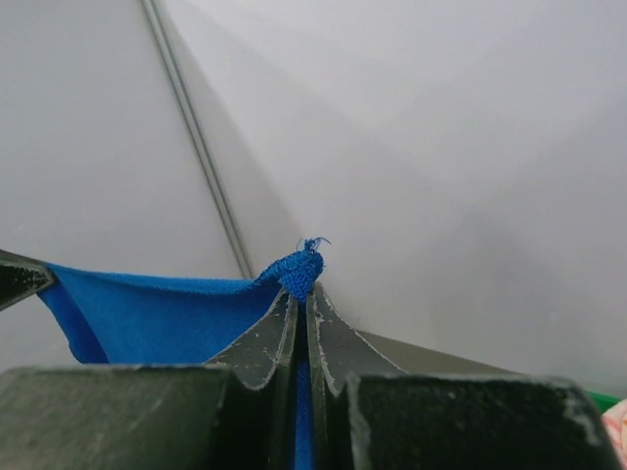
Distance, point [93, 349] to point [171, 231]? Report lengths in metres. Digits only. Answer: 0.74
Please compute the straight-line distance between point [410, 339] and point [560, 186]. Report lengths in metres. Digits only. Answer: 0.50
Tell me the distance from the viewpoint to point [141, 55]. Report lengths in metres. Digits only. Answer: 0.88
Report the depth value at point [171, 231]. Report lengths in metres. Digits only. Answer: 0.99
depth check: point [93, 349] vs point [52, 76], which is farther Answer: point [52, 76]
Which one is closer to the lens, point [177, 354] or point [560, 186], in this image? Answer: point [177, 354]
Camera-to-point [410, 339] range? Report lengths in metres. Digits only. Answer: 0.97
